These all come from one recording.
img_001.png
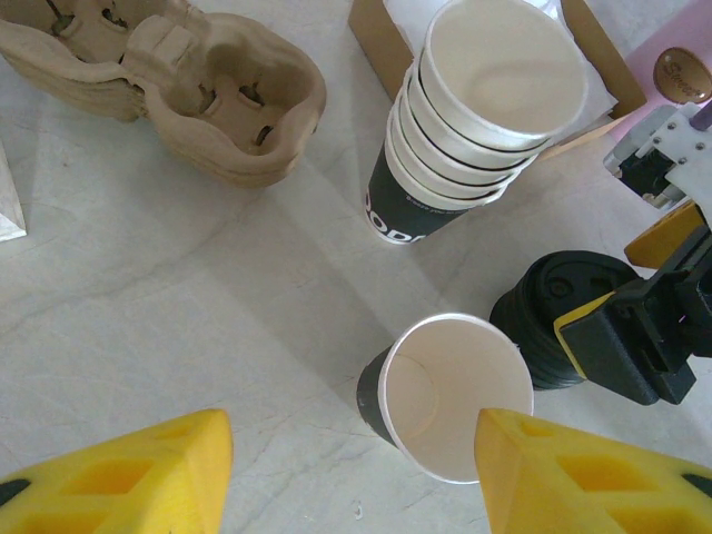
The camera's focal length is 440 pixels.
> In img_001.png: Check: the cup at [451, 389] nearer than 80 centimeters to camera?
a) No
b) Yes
b
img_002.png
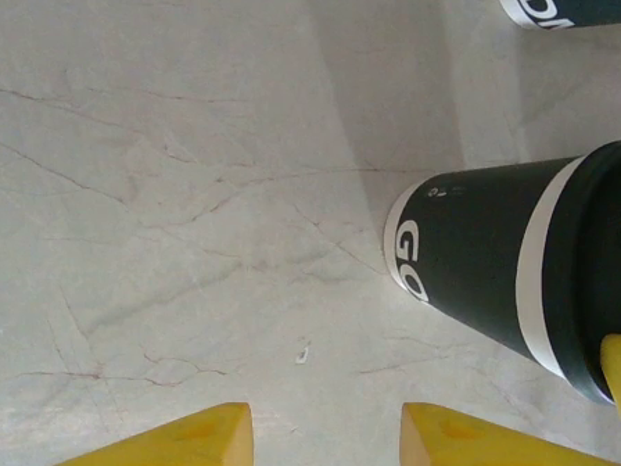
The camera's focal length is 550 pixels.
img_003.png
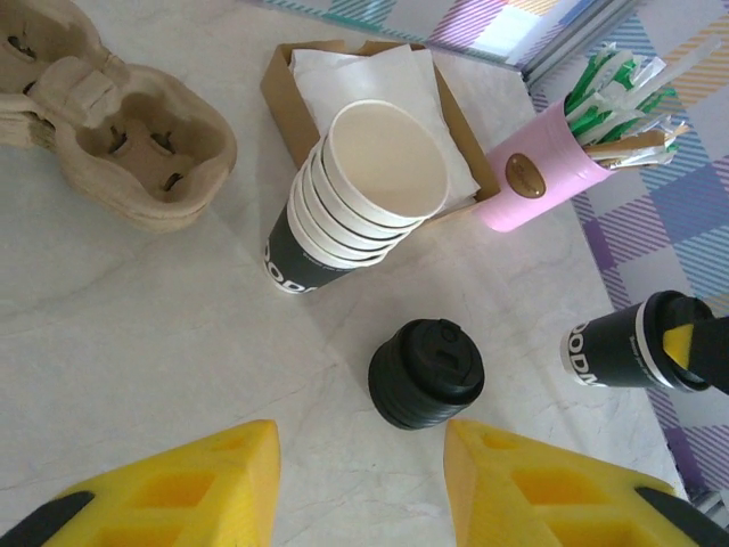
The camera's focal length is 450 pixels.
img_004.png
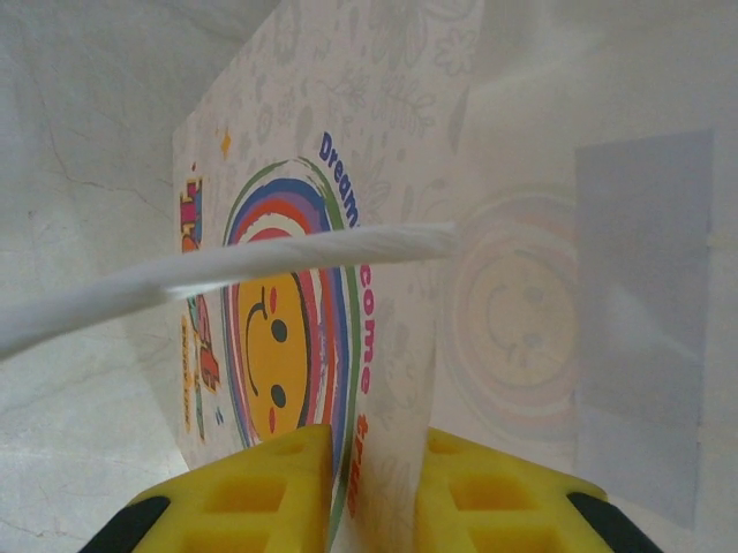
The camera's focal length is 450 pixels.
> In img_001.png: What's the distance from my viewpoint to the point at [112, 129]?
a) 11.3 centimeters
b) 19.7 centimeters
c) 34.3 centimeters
c
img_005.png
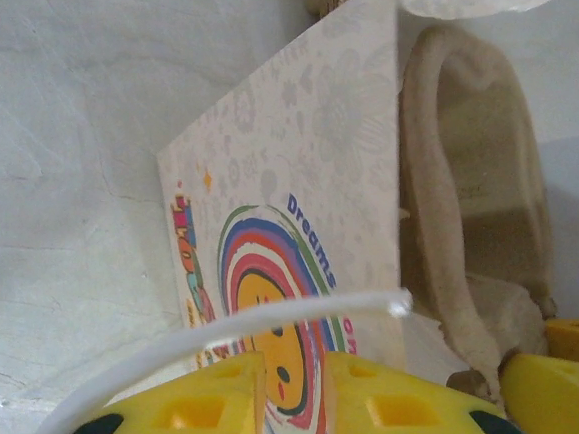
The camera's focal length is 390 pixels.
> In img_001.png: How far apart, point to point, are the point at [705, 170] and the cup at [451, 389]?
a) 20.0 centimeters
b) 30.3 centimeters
a
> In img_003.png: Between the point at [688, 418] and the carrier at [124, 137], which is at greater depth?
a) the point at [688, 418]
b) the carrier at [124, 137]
a
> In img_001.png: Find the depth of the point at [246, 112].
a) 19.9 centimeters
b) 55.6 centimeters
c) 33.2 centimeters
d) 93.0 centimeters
c
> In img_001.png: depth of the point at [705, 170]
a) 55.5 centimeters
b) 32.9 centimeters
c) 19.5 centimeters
c
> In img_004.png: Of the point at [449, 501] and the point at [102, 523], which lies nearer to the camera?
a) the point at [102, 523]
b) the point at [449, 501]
b
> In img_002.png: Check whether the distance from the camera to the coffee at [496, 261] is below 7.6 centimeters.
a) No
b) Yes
a
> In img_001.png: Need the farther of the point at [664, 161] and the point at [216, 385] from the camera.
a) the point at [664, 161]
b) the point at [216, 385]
b
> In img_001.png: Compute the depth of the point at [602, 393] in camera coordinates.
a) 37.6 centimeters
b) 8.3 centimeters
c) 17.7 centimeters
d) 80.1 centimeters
a
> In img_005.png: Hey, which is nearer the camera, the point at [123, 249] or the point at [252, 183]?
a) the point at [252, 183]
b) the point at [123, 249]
a
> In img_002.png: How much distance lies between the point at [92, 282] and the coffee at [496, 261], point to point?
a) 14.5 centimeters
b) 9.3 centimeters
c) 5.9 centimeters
a
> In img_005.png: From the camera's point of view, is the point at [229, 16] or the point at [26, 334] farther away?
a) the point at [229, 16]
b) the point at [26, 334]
a
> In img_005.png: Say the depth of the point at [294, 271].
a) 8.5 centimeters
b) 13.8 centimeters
b
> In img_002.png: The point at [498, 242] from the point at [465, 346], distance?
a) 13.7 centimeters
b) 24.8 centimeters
a
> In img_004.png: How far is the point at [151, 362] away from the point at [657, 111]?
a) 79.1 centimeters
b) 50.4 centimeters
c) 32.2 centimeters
c
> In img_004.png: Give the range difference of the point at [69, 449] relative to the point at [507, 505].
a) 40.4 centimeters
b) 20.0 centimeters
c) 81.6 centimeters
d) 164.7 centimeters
b
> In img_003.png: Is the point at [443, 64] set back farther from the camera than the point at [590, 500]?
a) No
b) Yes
b
